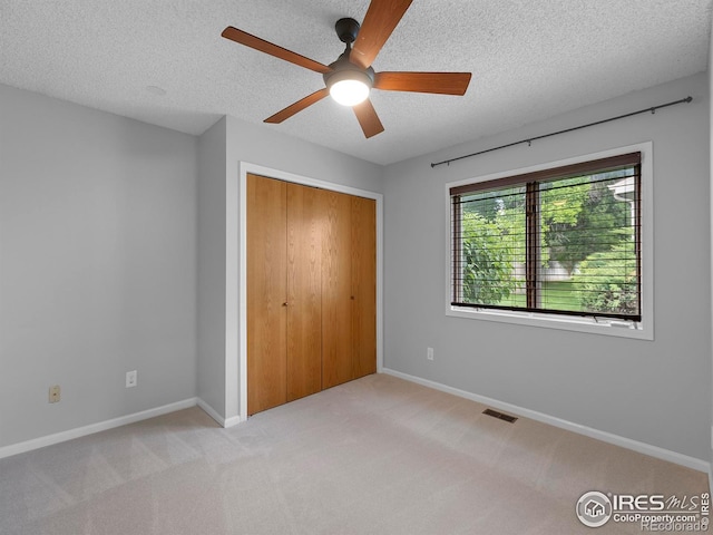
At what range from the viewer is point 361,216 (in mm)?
3758

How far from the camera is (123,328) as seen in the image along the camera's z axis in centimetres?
272

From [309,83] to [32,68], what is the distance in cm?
163

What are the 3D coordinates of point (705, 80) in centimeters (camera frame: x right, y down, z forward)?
(210, -112, 208)

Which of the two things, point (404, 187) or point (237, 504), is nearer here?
point (237, 504)

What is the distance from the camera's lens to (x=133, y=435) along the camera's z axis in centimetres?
253

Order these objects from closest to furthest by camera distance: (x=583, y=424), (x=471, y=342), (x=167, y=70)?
(x=167, y=70)
(x=583, y=424)
(x=471, y=342)

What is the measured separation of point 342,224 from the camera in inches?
141

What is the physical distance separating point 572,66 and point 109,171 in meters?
3.26

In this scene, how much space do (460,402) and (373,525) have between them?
5.47 feet

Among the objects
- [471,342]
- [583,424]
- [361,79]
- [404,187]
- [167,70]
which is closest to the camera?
[361,79]

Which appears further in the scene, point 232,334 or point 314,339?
point 314,339

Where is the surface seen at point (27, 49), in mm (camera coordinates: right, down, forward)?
(-1794, -1187, 1893)

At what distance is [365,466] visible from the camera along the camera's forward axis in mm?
2152

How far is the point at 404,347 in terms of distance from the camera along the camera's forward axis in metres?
3.76

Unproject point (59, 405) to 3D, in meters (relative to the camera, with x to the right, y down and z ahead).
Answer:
(-2.08, 0.96, 2.43)

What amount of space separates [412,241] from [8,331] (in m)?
3.27

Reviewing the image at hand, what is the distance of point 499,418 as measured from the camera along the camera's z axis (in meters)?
2.80

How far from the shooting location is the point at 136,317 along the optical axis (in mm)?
2783

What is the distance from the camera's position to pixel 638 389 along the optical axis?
2.32 metres

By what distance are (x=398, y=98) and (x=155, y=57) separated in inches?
59.6

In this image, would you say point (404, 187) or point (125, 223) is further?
point (404, 187)

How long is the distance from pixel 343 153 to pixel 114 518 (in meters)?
3.22
